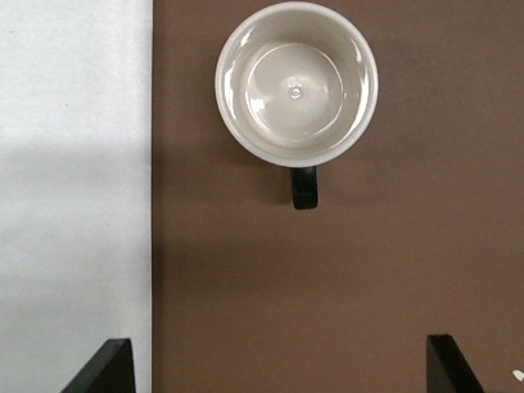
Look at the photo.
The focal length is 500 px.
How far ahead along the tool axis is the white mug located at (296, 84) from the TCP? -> about 219 mm
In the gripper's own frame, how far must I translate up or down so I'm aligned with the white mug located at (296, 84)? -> up: 93 mm
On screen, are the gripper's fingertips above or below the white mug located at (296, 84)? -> below
